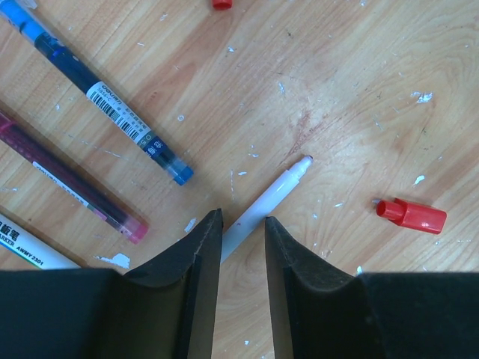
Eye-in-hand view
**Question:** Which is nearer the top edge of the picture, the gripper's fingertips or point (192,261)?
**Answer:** The gripper's fingertips.

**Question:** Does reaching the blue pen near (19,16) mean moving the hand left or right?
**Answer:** Left.

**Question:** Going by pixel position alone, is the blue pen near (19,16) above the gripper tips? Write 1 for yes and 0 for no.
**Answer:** 1.

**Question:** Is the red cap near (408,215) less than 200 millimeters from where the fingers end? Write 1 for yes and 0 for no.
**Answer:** 1

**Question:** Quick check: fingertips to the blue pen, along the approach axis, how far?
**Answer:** 43 millimeters.

